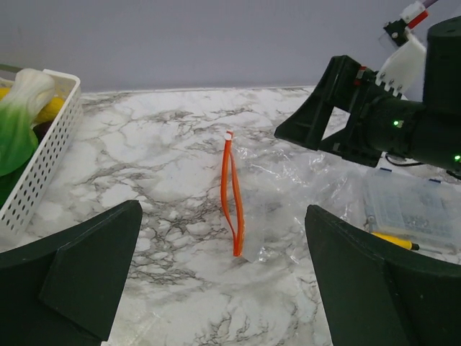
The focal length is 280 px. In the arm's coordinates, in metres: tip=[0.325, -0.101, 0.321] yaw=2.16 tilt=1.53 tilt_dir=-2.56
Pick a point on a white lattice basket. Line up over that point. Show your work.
White lattice basket: pixel (18, 209)
Going straight down, the gripper lands at: (180, 322)
Gap right in the picture ≈ -0.231 m
Gap up in the picture ≈ 0.117 m
Picture right, in the arm's axes = (cos(yaw), sin(yaw)) = (cos(2.16), sin(2.16)) = (-0.556, 0.831)
Picture up, in the arm's axes = (-sin(yaw), cos(yaw)) = (-0.831, -0.556)
Move = gap right * picture right + gap up * picture up = -0.231 * (-0.556, 0.831) + 0.117 * (-0.831, -0.556) = (0.031, -0.257) m
Target = tip + move = (0.325, -0.101) + (0.031, -0.257) = (0.356, -0.358) m
Distance to move = sqrt(0.031^2 + (-0.257)^2) = 0.259 m
Already lined up (within 0.02 m)? 0.259 >= 0.02, so no
